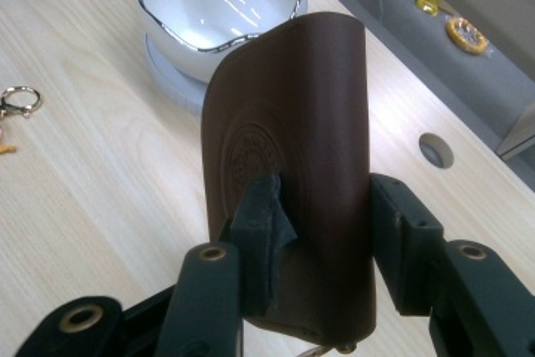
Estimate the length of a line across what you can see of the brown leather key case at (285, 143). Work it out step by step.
True size ~ 9.1 cm
Edges: (281, 25), (292, 333)
Apparent size = sqrt((292 - 281)**2 + (333 - 25)**2) = 308 px
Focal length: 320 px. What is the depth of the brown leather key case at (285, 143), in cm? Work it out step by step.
Distance = focal length * true size / apparent size = 320 * 9.1 / 308 = 9.5 cm
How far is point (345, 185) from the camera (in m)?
0.088
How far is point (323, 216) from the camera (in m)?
0.088
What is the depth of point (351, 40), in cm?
8.8
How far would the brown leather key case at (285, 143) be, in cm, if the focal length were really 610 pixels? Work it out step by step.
Distance = focal length * true size / apparent size = 610 * 9.1 / 308 = 18.0 cm
